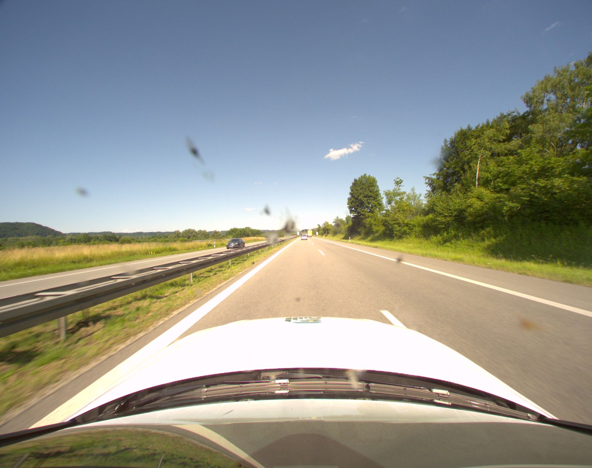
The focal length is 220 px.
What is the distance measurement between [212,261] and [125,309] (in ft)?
12.7

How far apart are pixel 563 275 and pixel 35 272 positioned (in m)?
24.6

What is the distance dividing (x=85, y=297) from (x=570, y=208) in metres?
18.8

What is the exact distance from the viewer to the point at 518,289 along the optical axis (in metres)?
5.71

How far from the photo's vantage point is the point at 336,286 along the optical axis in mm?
6376

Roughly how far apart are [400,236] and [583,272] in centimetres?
2138

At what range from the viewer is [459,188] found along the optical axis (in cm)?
2313

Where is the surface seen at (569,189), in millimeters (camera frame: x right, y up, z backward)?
(13838, 2177, -11398)

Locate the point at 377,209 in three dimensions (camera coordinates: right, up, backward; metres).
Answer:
(15.99, 4.75, -45.67)

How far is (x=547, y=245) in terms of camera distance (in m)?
11.1

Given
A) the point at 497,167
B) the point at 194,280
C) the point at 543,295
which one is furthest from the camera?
the point at 497,167

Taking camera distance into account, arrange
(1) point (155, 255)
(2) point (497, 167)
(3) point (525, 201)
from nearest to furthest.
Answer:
(3) point (525, 201) < (2) point (497, 167) < (1) point (155, 255)

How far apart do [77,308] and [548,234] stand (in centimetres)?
1835

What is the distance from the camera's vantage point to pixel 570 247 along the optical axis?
401 inches

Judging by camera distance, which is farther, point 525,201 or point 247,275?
point 525,201

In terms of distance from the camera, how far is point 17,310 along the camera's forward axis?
8.63ft

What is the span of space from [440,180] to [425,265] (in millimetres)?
42604

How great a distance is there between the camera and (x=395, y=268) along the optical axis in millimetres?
9332

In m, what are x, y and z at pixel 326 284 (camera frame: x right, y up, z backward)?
(0.81, -1.56, -6.72)

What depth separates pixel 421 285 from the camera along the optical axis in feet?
20.5

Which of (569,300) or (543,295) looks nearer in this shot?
(569,300)

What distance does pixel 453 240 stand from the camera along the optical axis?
57.9 ft

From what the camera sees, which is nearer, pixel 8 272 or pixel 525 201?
pixel 525 201
